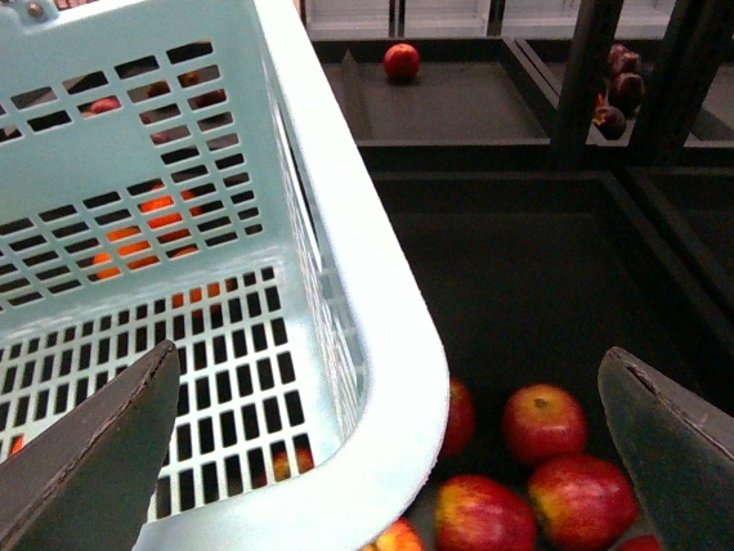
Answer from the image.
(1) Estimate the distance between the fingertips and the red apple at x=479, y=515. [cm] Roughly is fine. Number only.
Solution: 34
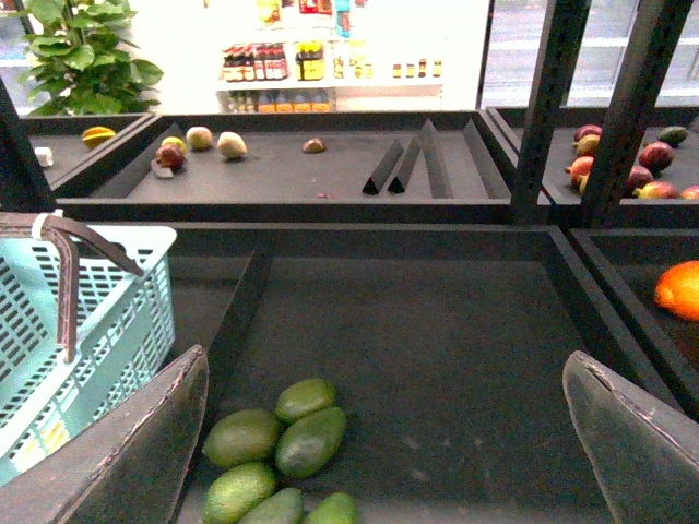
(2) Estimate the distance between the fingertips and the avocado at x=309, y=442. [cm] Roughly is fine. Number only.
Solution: 44
